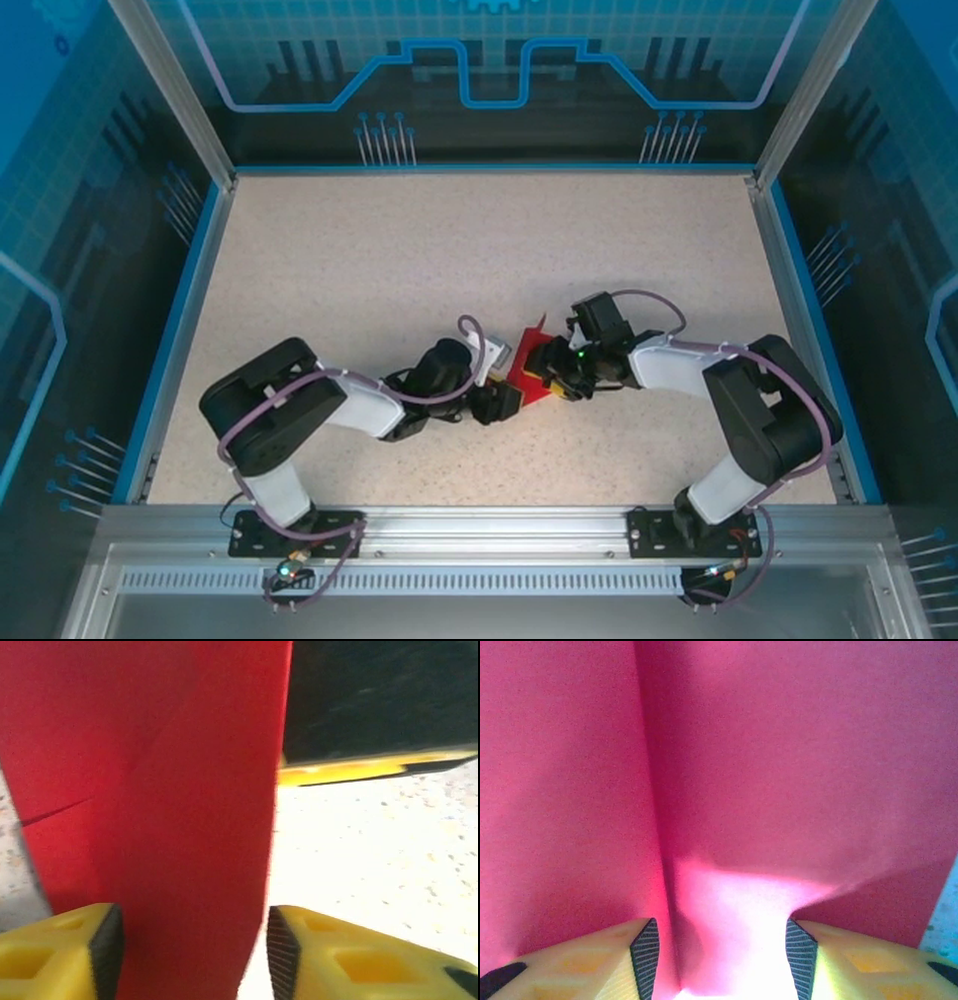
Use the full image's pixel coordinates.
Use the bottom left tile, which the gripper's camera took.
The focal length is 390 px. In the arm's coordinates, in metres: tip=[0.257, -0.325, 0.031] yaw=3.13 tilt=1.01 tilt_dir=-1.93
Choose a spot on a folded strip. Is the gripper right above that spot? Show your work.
Folded strip: pixel (170, 740)
Spot straight below the gripper: (190, 925)
Offset right in the image ≈ -0.017 m
Offset up in the image ≈ 0.035 m
Image right, in the arm's axes = (cos(yaw), sin(yaw)) = (cos(3.13), sin(3.13)) = (-1.000, 0.012)
Image up, in the arm's axes = (-sin(yaw), cos(yaw)) = (-0.012, -1.000)
Move = offset right * image right + offset up * image up = -0.017 * (-1.000, 0.012) + 0.035 * (-0.012, -1.000) = (0.017, -0.035) m
New position = tip + move = (0.257, -0.325) + (0.017, -0.035) = (0.274, -0.360) m
Length of the move = sqrt(0.017^2 + (-0.035)^2) = 0.039 m
Lined up (within 0.02 m)? 0.039 >= 0.02, so no
